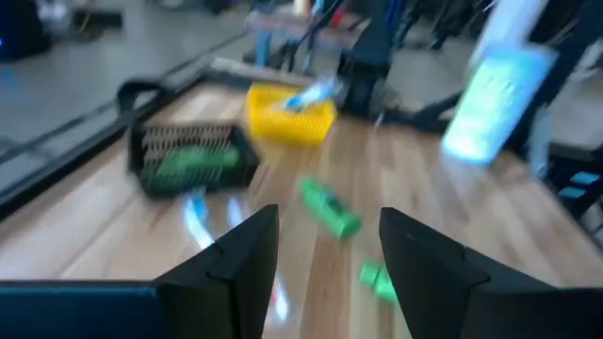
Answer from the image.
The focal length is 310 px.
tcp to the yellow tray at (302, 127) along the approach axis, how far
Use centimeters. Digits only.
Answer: 42.9
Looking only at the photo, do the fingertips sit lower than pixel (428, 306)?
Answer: no
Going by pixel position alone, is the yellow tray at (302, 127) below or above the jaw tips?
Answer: above
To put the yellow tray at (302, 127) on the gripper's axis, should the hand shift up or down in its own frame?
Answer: down
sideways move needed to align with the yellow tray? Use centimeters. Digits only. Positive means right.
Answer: -1.3
